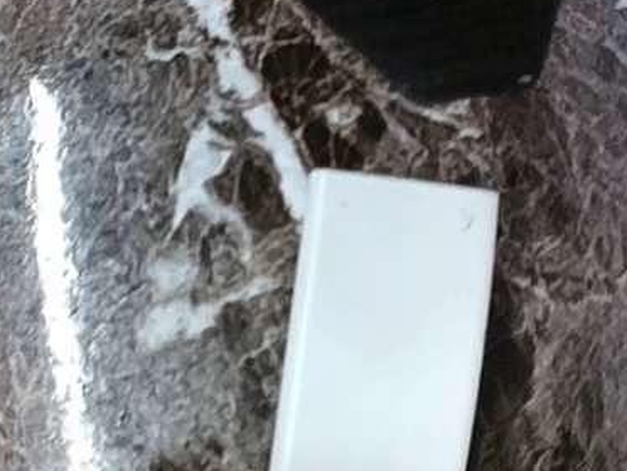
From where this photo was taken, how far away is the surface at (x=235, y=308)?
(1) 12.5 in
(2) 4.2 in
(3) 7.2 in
2
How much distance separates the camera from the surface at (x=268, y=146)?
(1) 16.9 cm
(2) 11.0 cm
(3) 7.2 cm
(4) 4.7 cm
2
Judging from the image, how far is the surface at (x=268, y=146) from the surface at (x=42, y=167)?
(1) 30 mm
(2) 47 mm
2
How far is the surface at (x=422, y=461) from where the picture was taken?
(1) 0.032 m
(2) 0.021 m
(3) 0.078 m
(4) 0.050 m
3
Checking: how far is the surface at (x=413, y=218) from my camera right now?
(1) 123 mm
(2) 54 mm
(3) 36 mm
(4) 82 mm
4
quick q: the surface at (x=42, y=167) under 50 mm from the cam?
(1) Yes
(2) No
2
